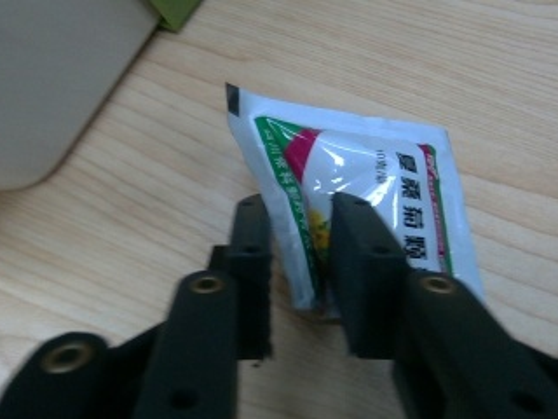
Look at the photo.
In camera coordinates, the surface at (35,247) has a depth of 11.9 centimeters.
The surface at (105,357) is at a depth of 5.6 centimeters.
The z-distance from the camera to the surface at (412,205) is 9.9 centimeters.
